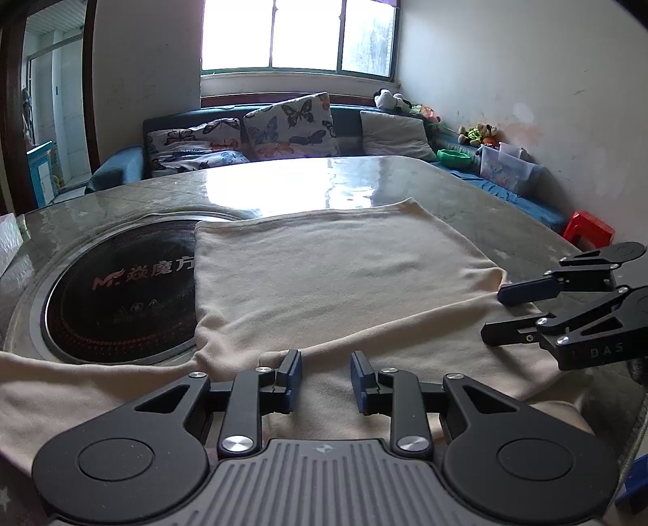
Along the viewing direction, how far away is the point at x=196, y=129? [m] Answer: 1.52 meters
What distance separates the point at x=533, y=124 from the camera? [m] Answer: 1.51 meters
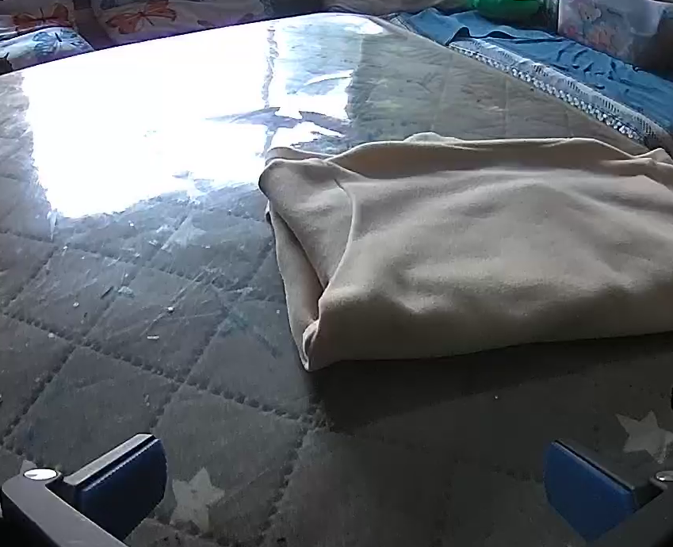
Along the viewing direction, how far away is the point at x=135, y=98? [m] Answer: 0.44 meters
What distance separates the point at x=320, y=336 from the camera? [m] Answer: 0.20 meters
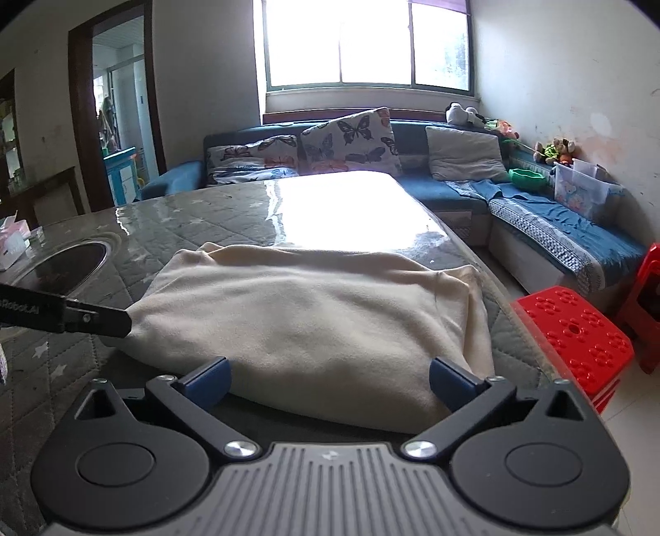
Along the viewing direction, how far away is the point at x=340, y=83? [m] Answer: 2.35 meters
What distance separates the point at x=196, y=357 from the camera? [m] Answer: 0.17 meters
